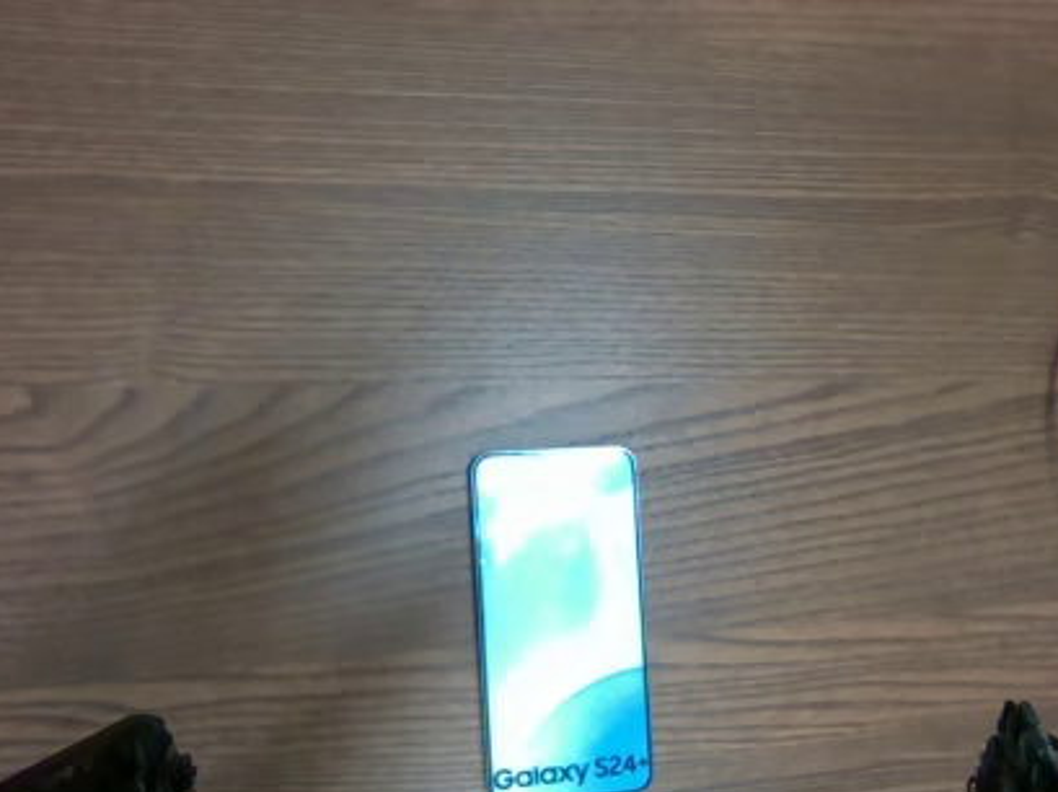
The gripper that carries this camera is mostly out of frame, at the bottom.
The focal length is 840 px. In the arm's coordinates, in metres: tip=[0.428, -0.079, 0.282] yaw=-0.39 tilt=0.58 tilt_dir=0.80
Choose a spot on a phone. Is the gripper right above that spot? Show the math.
Phone: pixel (552, 495)
Going straight down, the gripper lands at: (433, 591)
Offset right in the picture ≈ 0.051 m
Offset up in the picture ≈ 0.042 m
Picture right, in the arm's axes = (cos(yaw), sin(yaw)) = (cos(-0.39), sin(-0.39)) = (0.925, -0.380)
Picture up, in the arm's axes = (-sin(yaw), cos(yaw)) = (0.380, 0.925)
Move = offset right * picture right + offset up * picture up = 0.051 * (0.925, -0.380) + 0.042 * (0.380, 0.925) = (0.063, 0.019) m
New position = tip + move = (0.428, -0.079) + (0.063, 0.019) = (0.491, -0.060) m
Length of the move = sqrt(0.063^2 + 0.019^2) = 0.066 m
Lined up (within 0.02 m)? 0.066 >= 0.02, so no
